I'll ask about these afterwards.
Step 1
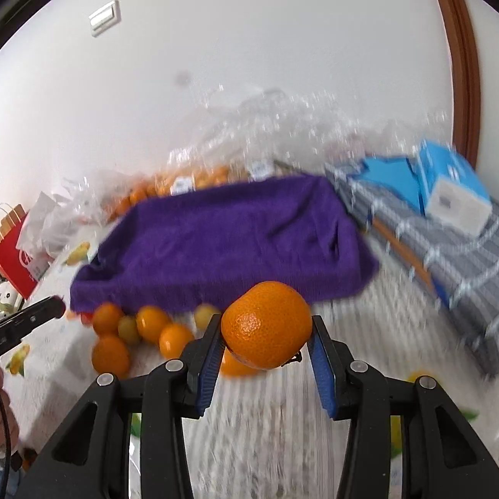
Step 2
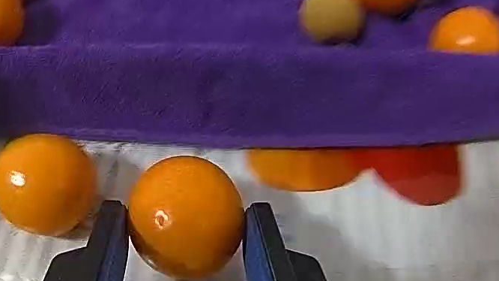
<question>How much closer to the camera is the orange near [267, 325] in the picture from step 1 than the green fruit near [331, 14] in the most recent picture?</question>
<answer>87 millimetres</answer>
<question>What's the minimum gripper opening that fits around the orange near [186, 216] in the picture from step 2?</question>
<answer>29 millimetres</answer>
